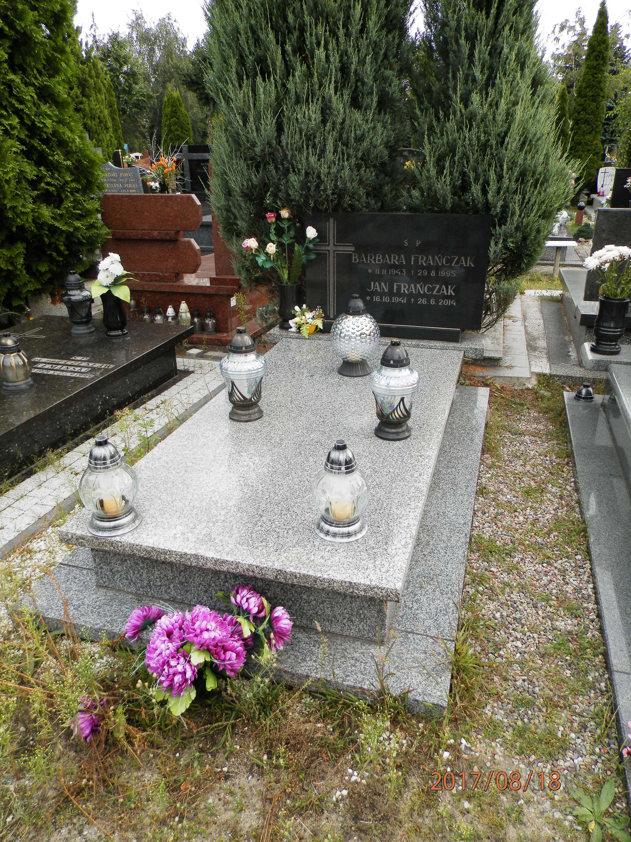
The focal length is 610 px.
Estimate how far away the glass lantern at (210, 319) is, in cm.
429.8
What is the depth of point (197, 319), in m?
4.266
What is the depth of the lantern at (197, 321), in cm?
431.2
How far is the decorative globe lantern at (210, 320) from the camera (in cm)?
429.8
